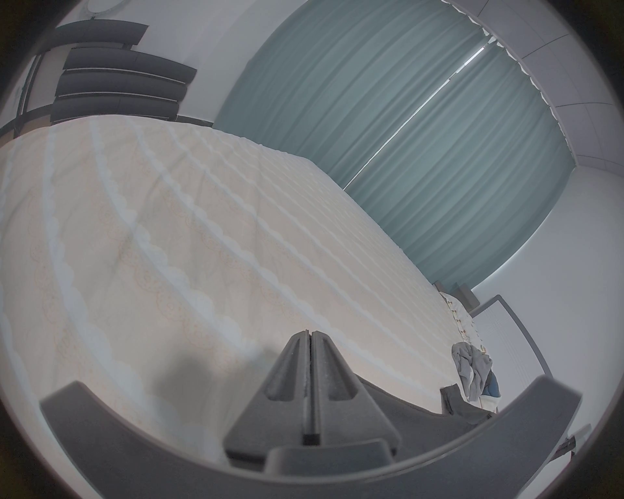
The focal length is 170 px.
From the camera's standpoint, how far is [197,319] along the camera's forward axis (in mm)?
110

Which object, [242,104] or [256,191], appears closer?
[256,191]

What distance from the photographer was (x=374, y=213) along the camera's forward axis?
4.594 ft

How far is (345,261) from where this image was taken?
358 millimetres

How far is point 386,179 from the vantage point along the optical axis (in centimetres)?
127.2

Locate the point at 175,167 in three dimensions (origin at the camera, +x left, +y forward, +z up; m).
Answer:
(0.203, 0.192, 0.123)

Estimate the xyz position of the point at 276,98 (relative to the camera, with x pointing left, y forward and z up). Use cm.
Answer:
(33.2, 125.3, 145.1)

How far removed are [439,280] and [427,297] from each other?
104.4 centimetres

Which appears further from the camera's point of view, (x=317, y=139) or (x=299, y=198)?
(x=317, y=139)

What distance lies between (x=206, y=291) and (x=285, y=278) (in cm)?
9.7

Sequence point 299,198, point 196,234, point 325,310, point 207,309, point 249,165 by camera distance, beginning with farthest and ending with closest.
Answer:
1. point 299,198
2. point 249,165
3. point 325,310
4. point 196,234
5. point 207,309

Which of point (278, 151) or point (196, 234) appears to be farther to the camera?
point (278, 151)

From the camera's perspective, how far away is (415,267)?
1114 millimetres

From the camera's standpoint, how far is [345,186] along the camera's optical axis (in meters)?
1.396

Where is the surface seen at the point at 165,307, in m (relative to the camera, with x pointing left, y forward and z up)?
(0.108, 0.097, -0.042)

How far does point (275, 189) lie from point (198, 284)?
0.300 metres

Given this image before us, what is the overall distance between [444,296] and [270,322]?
1598mm

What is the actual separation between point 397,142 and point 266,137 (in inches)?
47.49

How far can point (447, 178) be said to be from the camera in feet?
3.618

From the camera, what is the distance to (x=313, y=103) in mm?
1192

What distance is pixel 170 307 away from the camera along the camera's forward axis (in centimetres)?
10.0

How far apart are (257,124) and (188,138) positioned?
1.585m

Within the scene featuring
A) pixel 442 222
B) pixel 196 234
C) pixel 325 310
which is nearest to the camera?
pixel 196 234
